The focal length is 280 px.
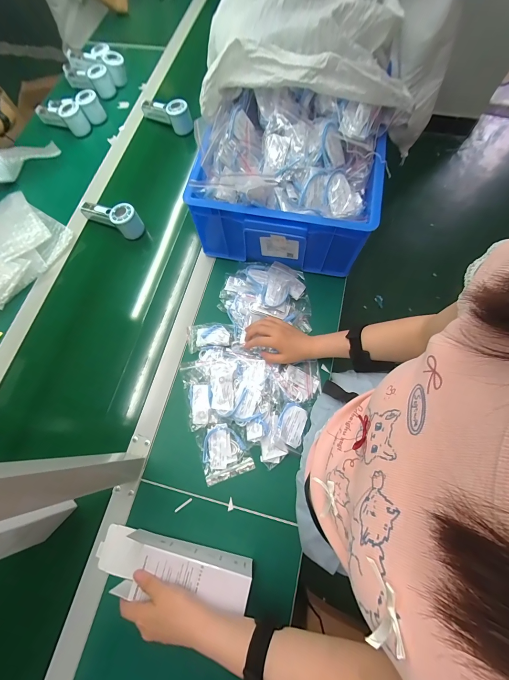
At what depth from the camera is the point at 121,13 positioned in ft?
3.181

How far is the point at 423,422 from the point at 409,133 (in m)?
0.794

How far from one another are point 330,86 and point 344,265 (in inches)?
11.62

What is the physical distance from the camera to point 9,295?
61.7 cm

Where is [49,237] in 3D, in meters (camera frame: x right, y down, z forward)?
(-0.481, -0.240, 0.666)

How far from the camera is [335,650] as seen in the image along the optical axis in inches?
11.90

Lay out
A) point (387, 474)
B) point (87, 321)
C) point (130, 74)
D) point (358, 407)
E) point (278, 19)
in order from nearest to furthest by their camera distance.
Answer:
point (387, 474)
point (358, 407)
point (278, 19)
point (87, 321)
point (130, 74)

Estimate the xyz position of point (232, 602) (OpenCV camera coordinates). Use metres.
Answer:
(-0.030, 0.354, 0.382)

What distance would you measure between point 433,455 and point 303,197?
0.479 meters

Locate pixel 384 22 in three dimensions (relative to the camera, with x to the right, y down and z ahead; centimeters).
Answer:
(20.6, -50.3, 44.9)

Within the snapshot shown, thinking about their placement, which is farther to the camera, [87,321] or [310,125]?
[87,321]

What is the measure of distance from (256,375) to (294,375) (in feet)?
0.247

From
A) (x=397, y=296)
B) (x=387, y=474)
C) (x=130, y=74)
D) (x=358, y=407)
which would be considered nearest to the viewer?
(x=387, y=474)

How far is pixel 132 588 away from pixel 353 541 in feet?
1.226

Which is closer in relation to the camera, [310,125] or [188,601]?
[188,601]

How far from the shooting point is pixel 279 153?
517 millimetres

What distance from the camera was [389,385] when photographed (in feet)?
0.841

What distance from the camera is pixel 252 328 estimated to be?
55.7 centimetres

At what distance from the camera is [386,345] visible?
17.52 inches

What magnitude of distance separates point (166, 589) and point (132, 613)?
5.2cm

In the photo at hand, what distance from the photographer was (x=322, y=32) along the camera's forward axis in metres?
0.409

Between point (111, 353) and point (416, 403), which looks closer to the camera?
point (416, 403)

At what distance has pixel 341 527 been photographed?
307 mm
